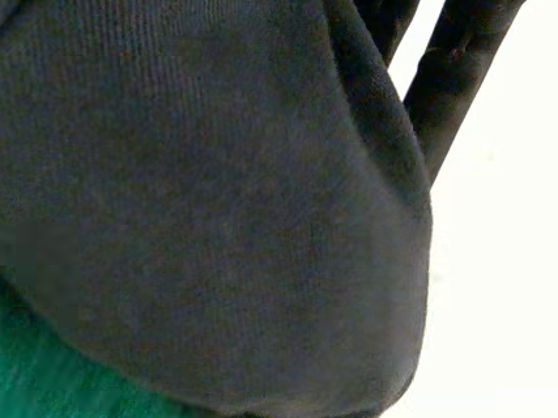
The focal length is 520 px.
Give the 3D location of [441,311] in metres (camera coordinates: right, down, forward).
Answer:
(0.149, 0.095, 0.489)

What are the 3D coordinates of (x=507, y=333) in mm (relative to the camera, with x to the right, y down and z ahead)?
(206, 113, 483)

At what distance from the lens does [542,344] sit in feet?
1.572

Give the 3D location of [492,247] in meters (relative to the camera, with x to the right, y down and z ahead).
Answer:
(0.198, 0.036, 0.495)

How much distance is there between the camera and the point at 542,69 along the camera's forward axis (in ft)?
1.699

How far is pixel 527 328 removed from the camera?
482 mm

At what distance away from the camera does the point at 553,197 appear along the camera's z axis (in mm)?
498

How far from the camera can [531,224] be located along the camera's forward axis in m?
0.496

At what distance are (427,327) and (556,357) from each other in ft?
0.367

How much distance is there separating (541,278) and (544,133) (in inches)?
5.43

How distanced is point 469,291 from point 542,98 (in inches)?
7.93

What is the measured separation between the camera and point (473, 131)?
513 millimetres

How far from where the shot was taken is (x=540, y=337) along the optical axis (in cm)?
48.0

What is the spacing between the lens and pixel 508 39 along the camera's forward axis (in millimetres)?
524

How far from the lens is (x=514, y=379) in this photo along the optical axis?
0.476 m
